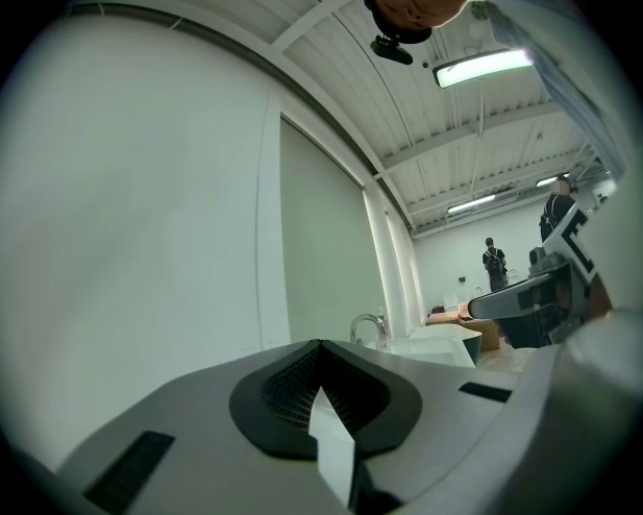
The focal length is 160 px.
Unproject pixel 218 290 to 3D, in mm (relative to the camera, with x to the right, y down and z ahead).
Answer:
(-236, 74, 316)

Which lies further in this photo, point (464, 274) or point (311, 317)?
point (464, 274)

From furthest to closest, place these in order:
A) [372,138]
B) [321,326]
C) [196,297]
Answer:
[372,138], [321,326], [196,297]

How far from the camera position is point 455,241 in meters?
3.537

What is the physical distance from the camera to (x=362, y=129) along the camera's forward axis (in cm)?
158.0

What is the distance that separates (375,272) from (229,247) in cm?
158.6

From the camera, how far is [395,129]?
5.158ft

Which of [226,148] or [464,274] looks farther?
[464,274]

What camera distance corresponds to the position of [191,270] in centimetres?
28.2

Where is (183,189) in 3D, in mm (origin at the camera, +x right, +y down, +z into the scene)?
(-339, -172, 298)

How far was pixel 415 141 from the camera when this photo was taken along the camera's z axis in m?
1.724

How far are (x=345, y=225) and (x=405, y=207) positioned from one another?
2466 millimetres

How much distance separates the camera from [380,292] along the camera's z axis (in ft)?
5.533

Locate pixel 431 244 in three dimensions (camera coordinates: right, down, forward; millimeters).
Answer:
(3115, -382, 3919)

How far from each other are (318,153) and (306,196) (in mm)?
689

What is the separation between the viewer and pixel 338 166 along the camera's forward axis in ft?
5.590

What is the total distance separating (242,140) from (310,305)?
0.804 meters

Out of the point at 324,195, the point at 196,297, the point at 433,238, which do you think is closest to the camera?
the point at 196,297

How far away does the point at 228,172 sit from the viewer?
0.408m

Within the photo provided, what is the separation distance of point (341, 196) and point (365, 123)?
1.017 meters

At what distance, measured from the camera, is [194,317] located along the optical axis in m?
0.260

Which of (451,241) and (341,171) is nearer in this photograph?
(341,171)

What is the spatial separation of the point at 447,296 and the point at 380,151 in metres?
3.910
